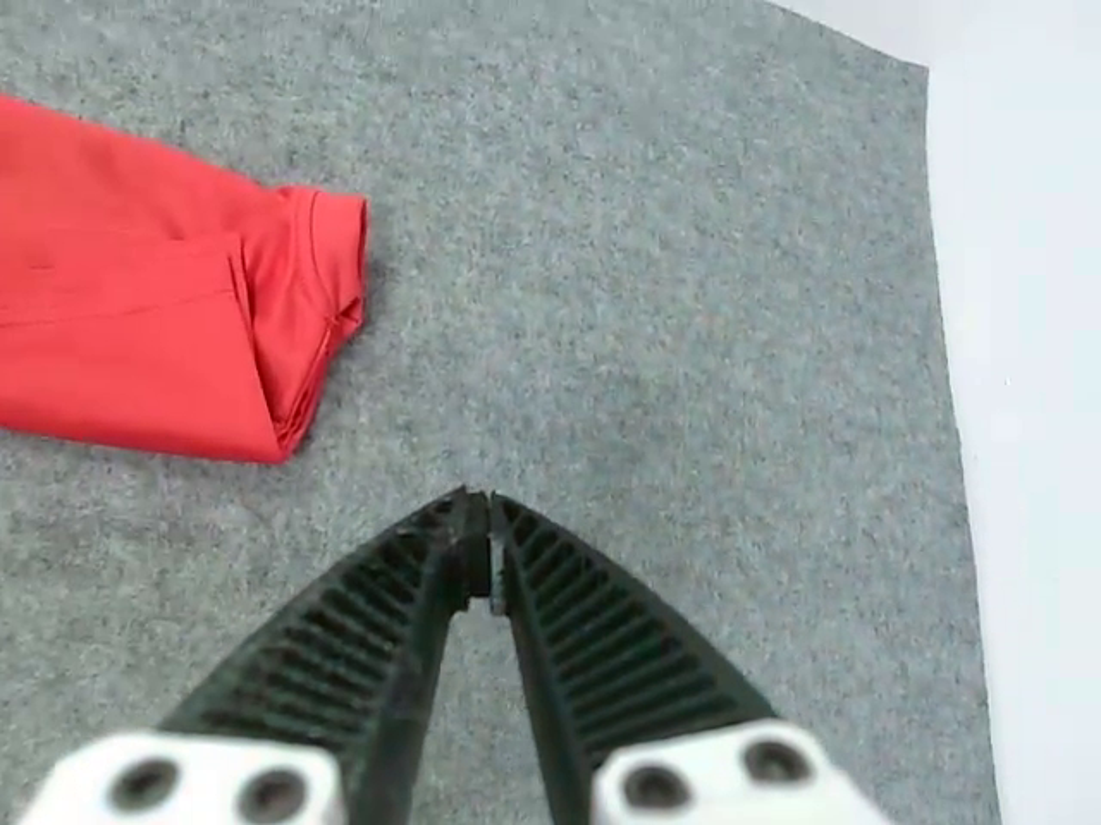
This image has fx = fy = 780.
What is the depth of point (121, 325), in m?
0.303
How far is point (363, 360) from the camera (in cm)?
35.6
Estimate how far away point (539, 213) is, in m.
0.420
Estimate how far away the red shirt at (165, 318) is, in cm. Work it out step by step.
True size ≈ 12.3 cm
Edge pixels: (148, 449), (188, 156)
Size in pixels = sqrt((188 - 148)^2 + (449 - 156)^2) = 296 px
Distance from the camera = focal length * true size / size in pixels = 780 * 12.3 / 296 = 32.4 cm
